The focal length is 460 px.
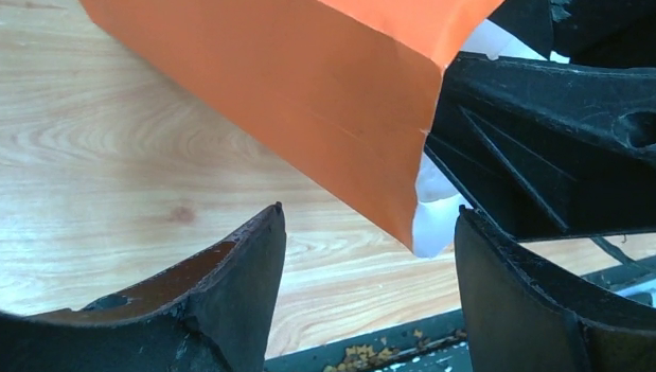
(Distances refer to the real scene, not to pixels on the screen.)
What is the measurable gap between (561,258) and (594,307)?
0.512m

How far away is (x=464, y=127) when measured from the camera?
12.3cm

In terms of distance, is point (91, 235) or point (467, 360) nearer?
point (91, 235)

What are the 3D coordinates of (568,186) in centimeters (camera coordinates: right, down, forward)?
(6.6, 0.0, 12.0)

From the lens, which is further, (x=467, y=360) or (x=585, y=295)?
(x=467, y=360)

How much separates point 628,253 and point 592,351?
65.9 cm

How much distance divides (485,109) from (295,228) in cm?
27.2

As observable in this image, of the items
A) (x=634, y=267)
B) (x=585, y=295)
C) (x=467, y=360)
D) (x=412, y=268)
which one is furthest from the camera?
(x=634, y=267)

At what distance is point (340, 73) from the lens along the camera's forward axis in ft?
0.390

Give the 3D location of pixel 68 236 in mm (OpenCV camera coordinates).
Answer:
(-160, 31, 302)

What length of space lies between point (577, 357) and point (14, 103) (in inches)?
12.78

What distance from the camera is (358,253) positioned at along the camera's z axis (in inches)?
15.59

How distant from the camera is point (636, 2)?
125 millimetres

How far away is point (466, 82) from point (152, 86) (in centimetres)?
26.8

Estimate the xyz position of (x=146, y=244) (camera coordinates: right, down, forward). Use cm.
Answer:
(-12.0, 3.9, 32.2)

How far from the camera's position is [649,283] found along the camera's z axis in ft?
2.005

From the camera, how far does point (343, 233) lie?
1.277 ft

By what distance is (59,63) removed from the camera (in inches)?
11.71

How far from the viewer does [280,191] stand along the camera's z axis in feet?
1.193

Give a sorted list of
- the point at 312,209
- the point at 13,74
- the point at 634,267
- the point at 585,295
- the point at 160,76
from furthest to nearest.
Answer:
the point at 634,267
the point at 312,209
the point at 160,76
the point at 13,74
the point at 585,295

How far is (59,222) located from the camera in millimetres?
300

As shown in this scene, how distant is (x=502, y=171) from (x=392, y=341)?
32.5cm

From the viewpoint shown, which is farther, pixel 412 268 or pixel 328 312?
pixel 412 268
